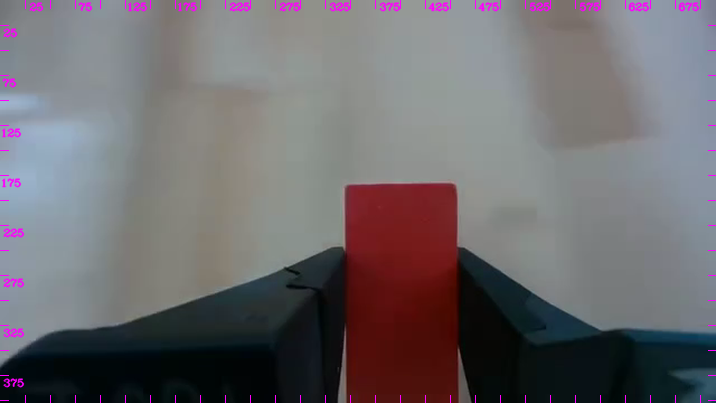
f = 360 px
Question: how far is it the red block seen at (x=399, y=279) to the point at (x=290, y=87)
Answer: About 13.7 cm apart.

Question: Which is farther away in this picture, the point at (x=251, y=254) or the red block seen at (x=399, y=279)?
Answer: The point at (x=251, y=254) is farther.

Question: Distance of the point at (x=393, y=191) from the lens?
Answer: I'd estimate 9.5 cm.

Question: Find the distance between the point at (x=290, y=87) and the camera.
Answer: Estimated at 19.2 cm.

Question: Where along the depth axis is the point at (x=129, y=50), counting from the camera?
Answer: Maybe 23.2 cm.

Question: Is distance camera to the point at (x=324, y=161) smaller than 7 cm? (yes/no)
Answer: No.

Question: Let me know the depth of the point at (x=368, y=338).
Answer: Close to 9.3 cm.

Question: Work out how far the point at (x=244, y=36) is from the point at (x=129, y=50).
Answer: I'd say 8.4 cm.

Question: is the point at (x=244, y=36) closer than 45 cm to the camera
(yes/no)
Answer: Yes.

